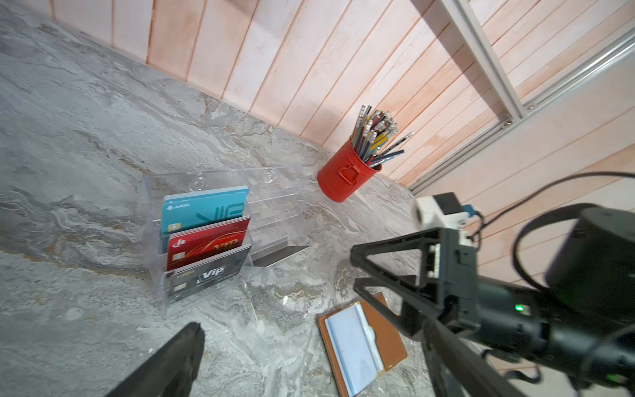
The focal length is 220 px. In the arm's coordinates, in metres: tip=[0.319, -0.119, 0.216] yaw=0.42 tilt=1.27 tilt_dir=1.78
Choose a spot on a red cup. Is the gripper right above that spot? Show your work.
Red cup: at (345, 172)
Where the gripper would land: (189, 386)
Gap right in the image ~ 0.177 m
Gap up in the image ~ 0.335 m
Image right, in the arm's axes = (cos(yaw), sin(yaw)) = (cos(0.42), sin(0.42)) = (0.913, 0.408)
Image up, in the arm's axes = (-sin(yaw), cos(yaw)) = (-0.408, 0.913)
Move = gap right * image right + gap up * image up = 0.177 * (0.913, 0.408) + 0.335 * (-0.408, 0.913) = (0.025, 0.378) m
Target = tip + move = (0.319, -0.119) + (0.025, 0.378) = (0.344, 0.259) m
Length of the move = sqrt(0.025**2 + 0.378**2) = 0.379 m
Lined up (within 0.02 m)? 0.379 >= 0.02, so no
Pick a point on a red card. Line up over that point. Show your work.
Red card: at (203, 242)
Where the gripper would land: (189, 386)
Gap right in the image ~ -0.036 m (measured parallel to the ground, though from here the point appears right of the landing spot)
Gap up in the image ~ 0.107 m
Image right, in the arm's axes = (cos(yaw), sin(yaw)) = (cos(0.42), sin(0.42)) = (0.913, 0.408)
Image up, in the arm's axes = (-sin(yaw), cos(yaw)) = (-0.408, 0.913)
Move = gap right * image right + gap up * image up = -0.036 * (0.913, 0.408) + 0.107 * (-0.408, 0.913) = (-0.077, 0.083) m
Target = tip + move = (0.319, -0.119) + (-0.077, 0.083) = (0.242, -0.036) m
Length of the move = sqrt((-0.077)**2 + 0.083**2) = 0.113 m
Lined up to begin with (within 0.02 m)? 0.113 >= 0.02, so no
